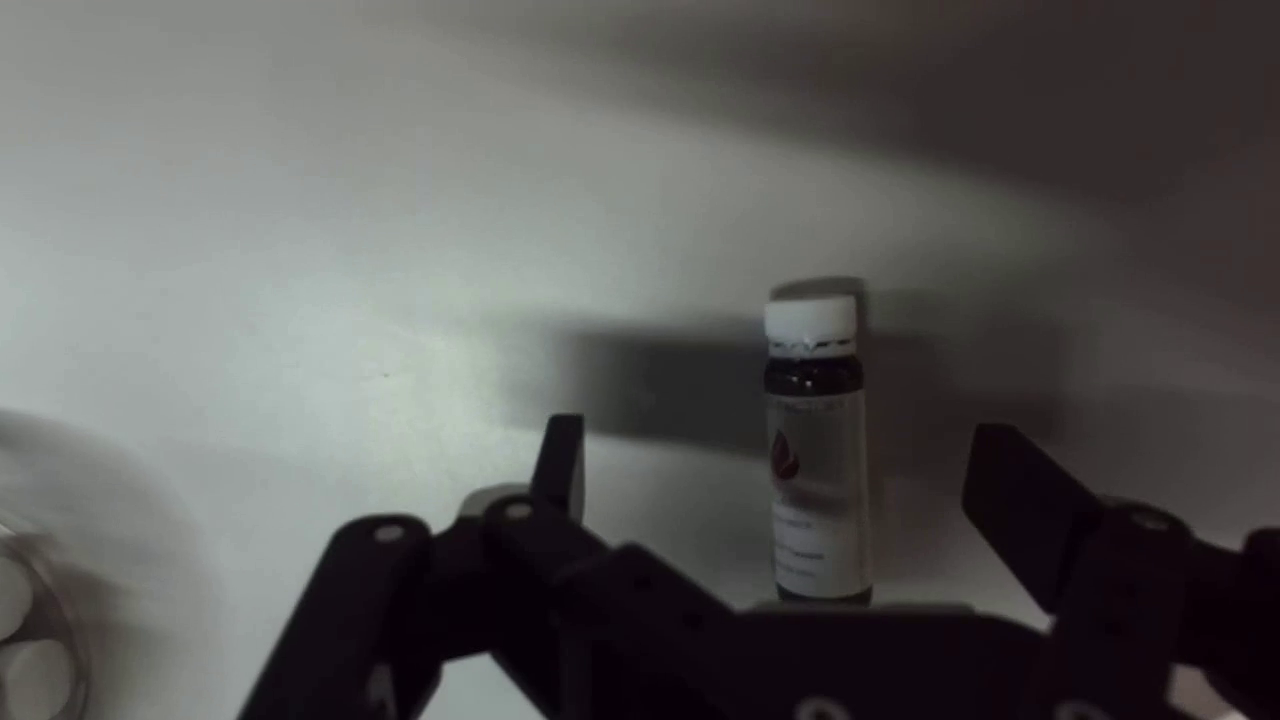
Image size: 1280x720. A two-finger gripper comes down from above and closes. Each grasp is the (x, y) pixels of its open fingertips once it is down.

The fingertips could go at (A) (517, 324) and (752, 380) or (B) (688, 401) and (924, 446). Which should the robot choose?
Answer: B

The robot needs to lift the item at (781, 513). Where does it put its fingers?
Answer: [[719, 444], [896, 433]]

